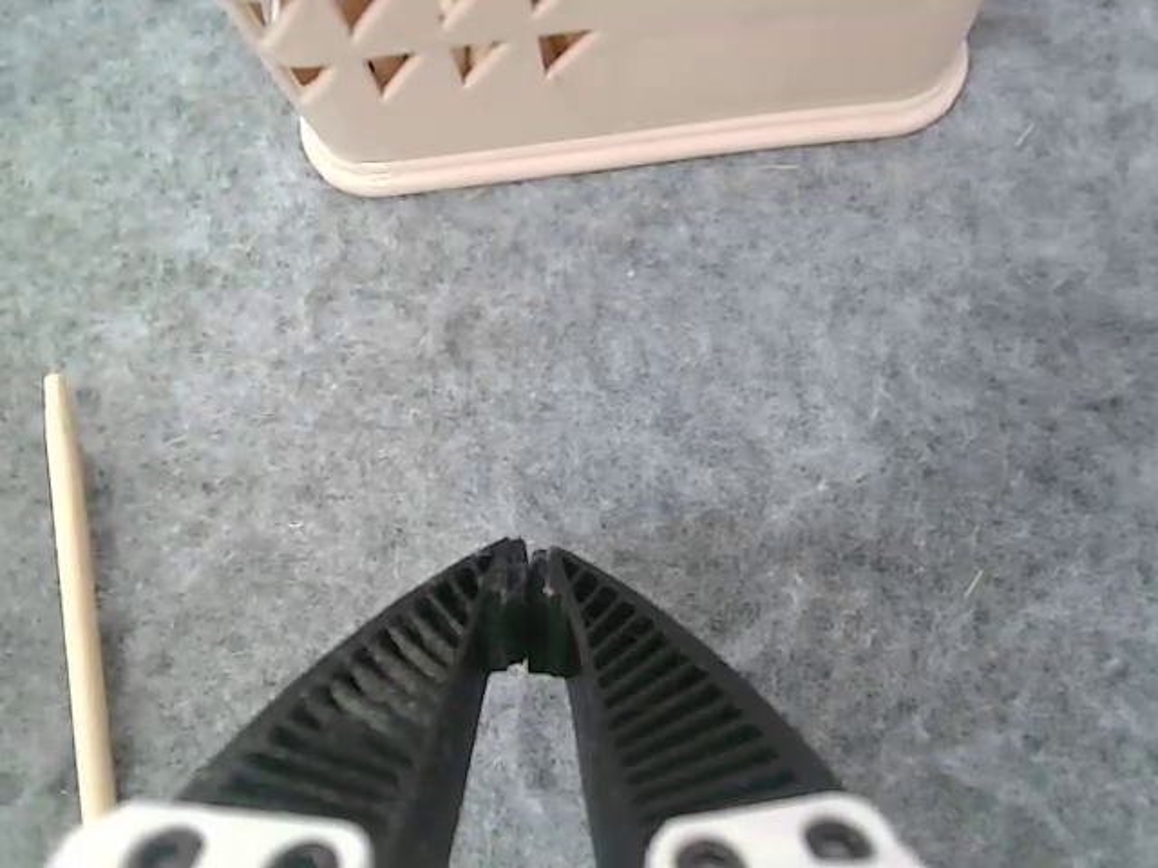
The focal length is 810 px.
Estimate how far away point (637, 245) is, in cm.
17.5
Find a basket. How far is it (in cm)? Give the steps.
Location: (616, 136)
Edges: (290, 98), (956, 98)
Size in pixels = 956 - 290 = 666 px
Real size ≈ 13.6 cm
Distance = focal length * real size / size in pixels = 810 * 13.6 / 666 = 16.5 cm
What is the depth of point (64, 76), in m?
0.201
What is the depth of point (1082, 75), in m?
0.177
